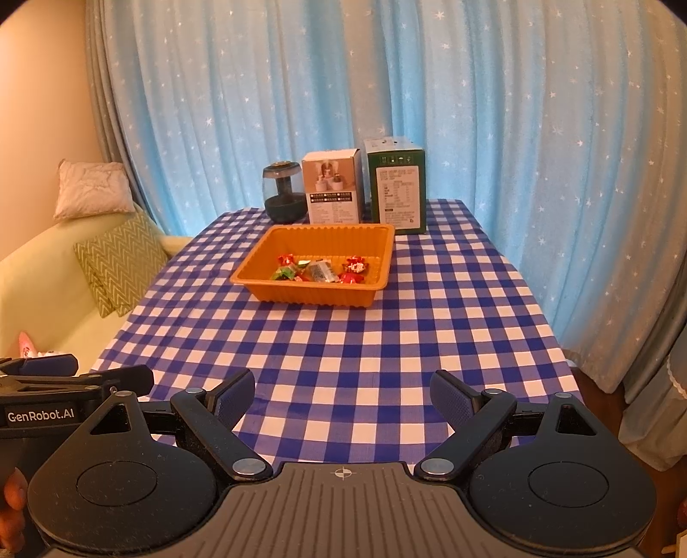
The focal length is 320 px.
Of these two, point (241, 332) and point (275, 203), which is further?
point (275, 203)

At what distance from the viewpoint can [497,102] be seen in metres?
0.756

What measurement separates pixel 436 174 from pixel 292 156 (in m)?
0.506

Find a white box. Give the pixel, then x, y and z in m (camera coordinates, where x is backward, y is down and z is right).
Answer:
(332, 187), at (-0.776, -0.276, -0.026)

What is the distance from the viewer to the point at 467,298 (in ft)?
1.745

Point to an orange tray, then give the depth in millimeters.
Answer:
[275,293], 558 millimeters

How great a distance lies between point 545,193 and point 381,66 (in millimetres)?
625

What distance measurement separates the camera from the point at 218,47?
0.866 m

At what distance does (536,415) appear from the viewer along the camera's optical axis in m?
0.076

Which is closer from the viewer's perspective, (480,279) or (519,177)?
(480,279)

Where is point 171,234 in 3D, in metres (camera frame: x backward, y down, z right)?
(-1.550, -0.341, -0.932)

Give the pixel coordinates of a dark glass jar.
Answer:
(284, 193)

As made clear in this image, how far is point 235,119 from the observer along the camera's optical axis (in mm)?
1049

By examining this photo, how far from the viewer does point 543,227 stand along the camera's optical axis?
0.881 m

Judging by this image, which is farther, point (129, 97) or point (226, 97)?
point (129, 97)

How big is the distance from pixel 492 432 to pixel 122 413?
0.326 feet

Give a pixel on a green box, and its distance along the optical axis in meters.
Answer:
(397, 189), 0.682 meters

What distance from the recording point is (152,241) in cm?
133.3

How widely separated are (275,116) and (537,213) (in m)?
0.940

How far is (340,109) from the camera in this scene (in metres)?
0.970

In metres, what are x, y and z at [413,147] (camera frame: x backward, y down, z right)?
(-0.654, -0.336, 0.159)
